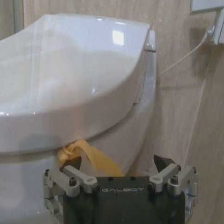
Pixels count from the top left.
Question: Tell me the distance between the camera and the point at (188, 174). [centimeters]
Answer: 14.3

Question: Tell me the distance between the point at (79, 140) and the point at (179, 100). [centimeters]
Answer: 57.7

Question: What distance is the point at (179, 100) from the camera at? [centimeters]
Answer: 66.6

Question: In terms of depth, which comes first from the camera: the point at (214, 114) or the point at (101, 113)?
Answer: point at (101, 113)

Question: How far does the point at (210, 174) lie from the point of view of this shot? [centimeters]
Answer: 48.7

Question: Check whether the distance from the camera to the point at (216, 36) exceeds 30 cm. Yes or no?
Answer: Yes.

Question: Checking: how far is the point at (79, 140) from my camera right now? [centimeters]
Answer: 20.5

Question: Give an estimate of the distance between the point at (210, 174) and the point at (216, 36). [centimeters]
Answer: 38.0

